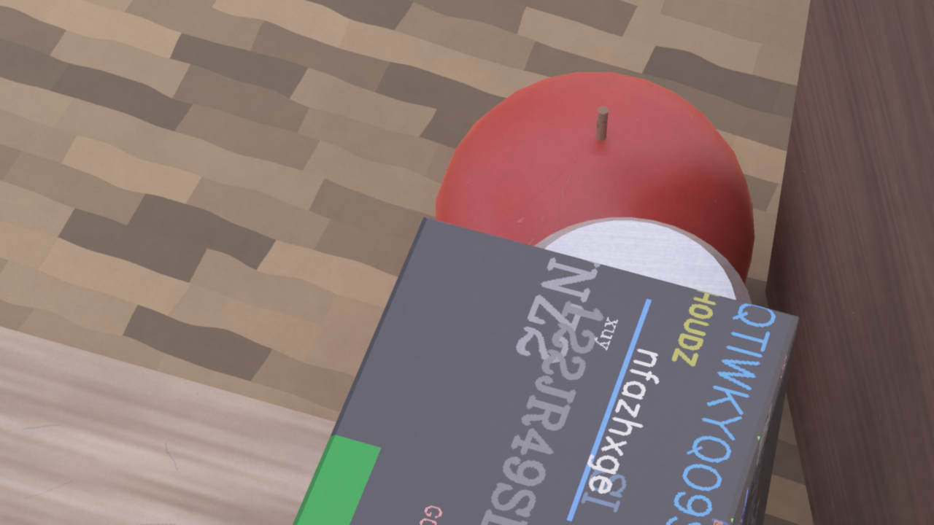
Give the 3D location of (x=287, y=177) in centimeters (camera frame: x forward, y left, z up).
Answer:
(82.3, 4.8, 2.3)

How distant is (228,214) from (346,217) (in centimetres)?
3.2

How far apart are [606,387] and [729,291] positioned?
0.21m

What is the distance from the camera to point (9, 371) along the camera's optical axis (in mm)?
782

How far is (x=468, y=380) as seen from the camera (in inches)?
16.83

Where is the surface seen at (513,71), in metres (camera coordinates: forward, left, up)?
(0.847, -0.013, 0.053)

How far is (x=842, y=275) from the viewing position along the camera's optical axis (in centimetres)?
69.8

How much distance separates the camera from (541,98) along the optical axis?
0.75 metres

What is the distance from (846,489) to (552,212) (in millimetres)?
96

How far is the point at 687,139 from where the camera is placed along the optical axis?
2.441 ft

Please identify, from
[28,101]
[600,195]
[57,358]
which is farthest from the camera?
[28,101]

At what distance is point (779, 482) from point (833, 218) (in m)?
0.09

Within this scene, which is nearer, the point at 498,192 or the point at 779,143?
the point at 498,192

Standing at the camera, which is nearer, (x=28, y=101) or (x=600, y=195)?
(x=600, y=195)

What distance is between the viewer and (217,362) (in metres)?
0.79

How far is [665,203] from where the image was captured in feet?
2.40

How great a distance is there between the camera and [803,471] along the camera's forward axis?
0.77 m

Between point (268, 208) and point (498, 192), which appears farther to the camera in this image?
point (268, 208)

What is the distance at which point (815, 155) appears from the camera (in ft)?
2.36

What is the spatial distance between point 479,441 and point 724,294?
219mm

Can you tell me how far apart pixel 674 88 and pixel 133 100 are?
0.15 meters

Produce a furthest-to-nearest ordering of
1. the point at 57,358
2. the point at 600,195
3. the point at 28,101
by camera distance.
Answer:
the point at 28,101, the point at 57,358, the point at 600,195

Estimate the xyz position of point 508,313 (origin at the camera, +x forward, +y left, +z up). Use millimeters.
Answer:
(435, -6, -7)
